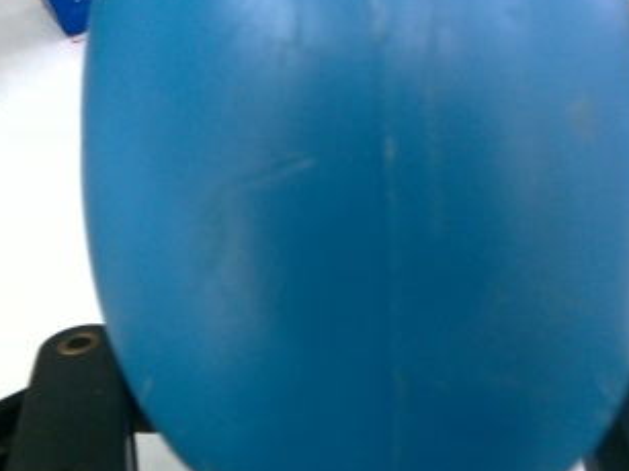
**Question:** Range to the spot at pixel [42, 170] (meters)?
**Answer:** 0.270

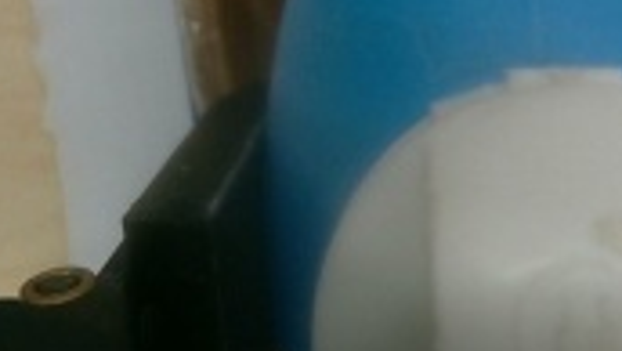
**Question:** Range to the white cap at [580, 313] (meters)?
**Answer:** 0.053

